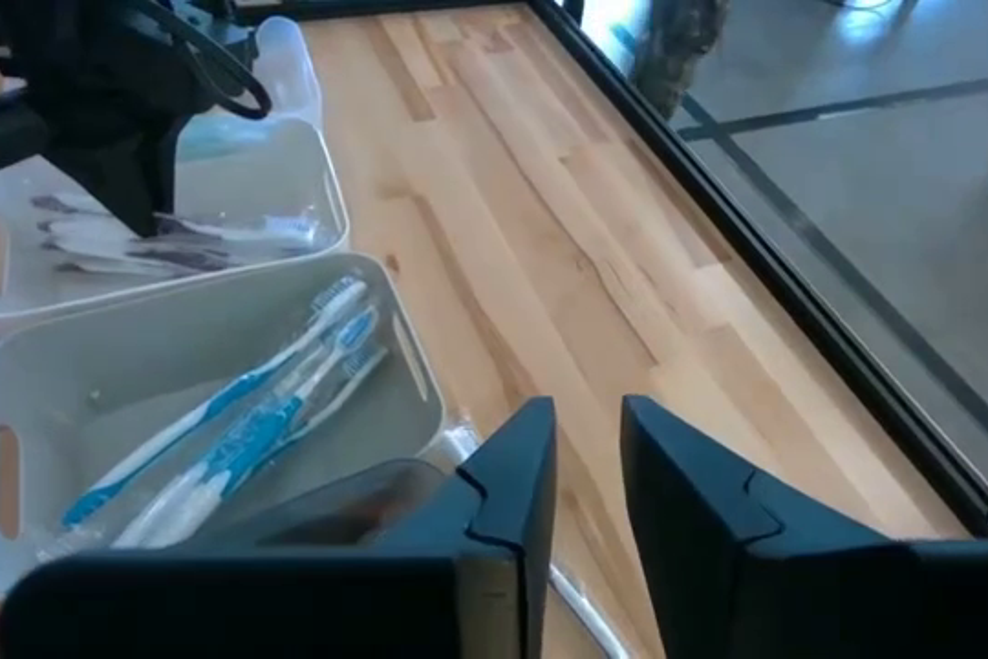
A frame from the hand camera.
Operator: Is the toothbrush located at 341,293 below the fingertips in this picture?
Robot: no
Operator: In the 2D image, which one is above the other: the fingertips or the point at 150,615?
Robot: the fingertips
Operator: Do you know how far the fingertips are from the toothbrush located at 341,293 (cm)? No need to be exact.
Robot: 26 centimeters
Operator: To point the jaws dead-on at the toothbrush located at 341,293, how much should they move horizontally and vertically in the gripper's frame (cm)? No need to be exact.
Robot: left by 13 centimeters, then down by 5 centimeters
